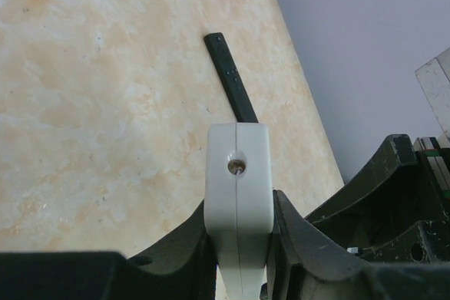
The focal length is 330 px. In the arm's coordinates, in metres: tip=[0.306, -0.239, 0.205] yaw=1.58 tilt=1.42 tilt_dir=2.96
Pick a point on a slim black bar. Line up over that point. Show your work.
Slim black bar: pixel (213, 39)
Where the gripper would land: (57, 246)
Offset right in the picture ~ 0.131 m
Offset up in the picture ~ 0.308 m
Picture right, in the arm's axes = (cos(yaw), sin(yaw)) = (cos(1.58), sin(1.58)) = (-0.009, 1.000)
Picture up, in the arm's axes = (-sin(yaw), cos(yaw)) = (-1.000, -0.009)
Move = offset right * picture right + offset up * picture up = 0.131 * (-0.009, 1.000) + 0.308 * (-1.000, -0.009) = (-0.309, 0.128) m
Target = tip + move = (0.306, -0.239) + (-0.309, 0.128) = (-0.003, -0.111) m
Distance to move = sqrt((-0.309)**2 + 0.128**2) = 0.334 m
Lined up before moving (within 0.02 m)? 0.334 >= 0.02, so no
